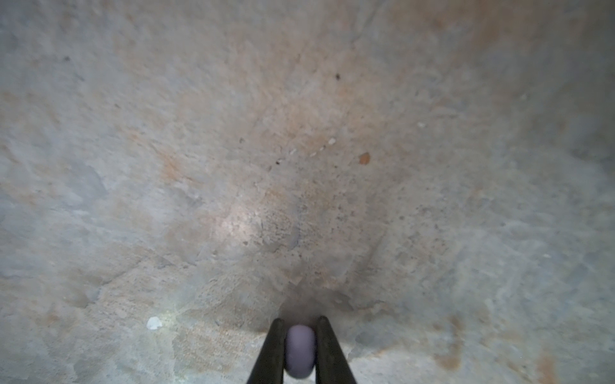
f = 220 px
- How far into the scene is pixel (184,115), counting from the camera?
- approx. 7.2 centimeters
- Give me the depth of the lilac earbud near (300,349).
- approx. 8.5 centimeters
- Based on this photo, what's the distance between the lilac earbud near (300,349) and pixel (165,78)?
- approx. 10.2 centimeters
- Find the difference in distance from the camera, pixel (116,322) versus pixel (325,191).
- approx. 2.9 centimeters
